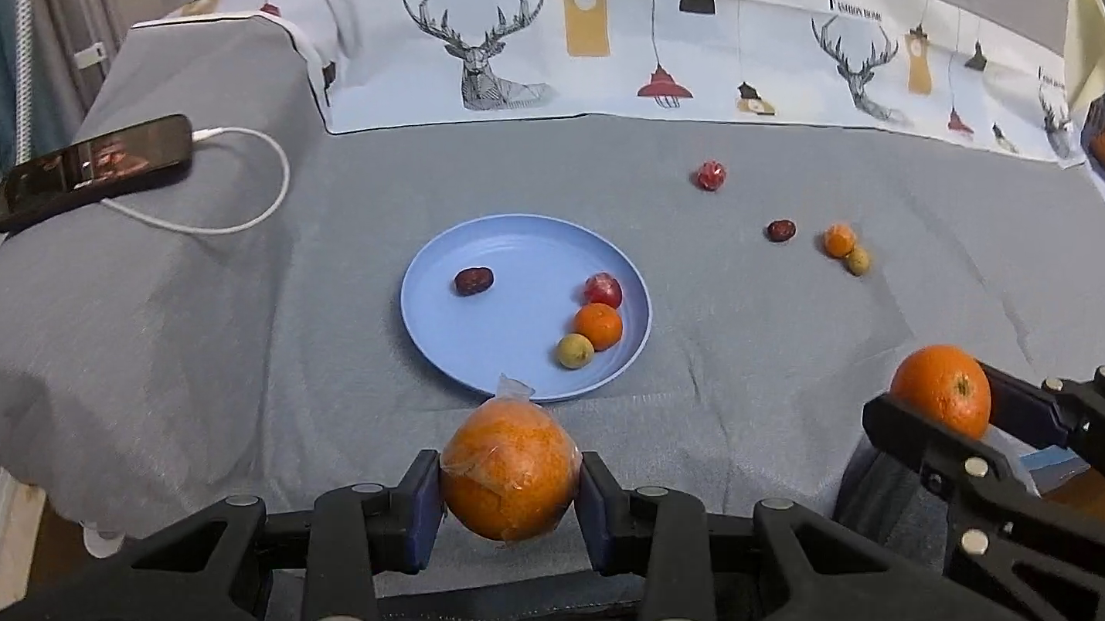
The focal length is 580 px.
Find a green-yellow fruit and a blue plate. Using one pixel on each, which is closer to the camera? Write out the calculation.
Green-yellow fruit: pixel (856, 260), depth ≈ 51.6 cm
Blue plate: pixel (453, 351), depth ≈ 43.8 cm
Compare the depths: 43.8 < 51.6
Closer: blue plate
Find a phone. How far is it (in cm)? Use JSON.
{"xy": [93, 171], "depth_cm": 30.8}
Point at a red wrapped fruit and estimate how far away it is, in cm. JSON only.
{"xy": [712, 175], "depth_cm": 58.7}
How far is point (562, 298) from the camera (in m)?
0.477
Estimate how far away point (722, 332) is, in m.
0.466
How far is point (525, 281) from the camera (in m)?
0.488
